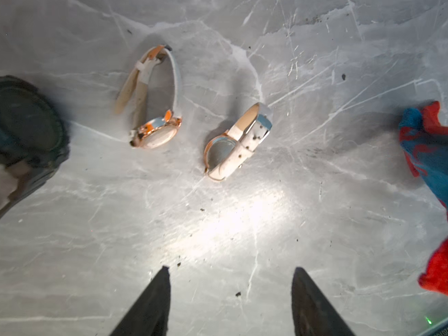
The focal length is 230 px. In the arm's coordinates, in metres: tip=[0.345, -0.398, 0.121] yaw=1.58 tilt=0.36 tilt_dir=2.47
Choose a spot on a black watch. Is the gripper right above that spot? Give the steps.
Black watch: at (12, 124)
Where the gripper would land: (206, 191)
Gap right in the image ≈ -0.103 m
Gap up in the image ≈ 0.059 m
Image right, in the arm's axes = (cos(yaw), sin(yaw)) = (cos(1.58), sin(1.58)) = (-0.009, 1.000)
Image up, in the arm's axes = (-sin(yaw), cos(yaw)) = (-1.000, -0.009)
Move = gap right * image right + gap up * image up = -0.103 * (-0.009, 1.000) + 0.059 * (-1.000, -0.009) = (-0.058, -0.104) m
Goal = tip + move = (0.345, -0.398) + (-0.058, -0.104) = (0.287, -0.502) m
Distance to move = sqrt((-0.058)^2 + (-0.104)^2) = 0.119 m
Lined up (within 0.02 m)? 0.119 >= 0.02, so no
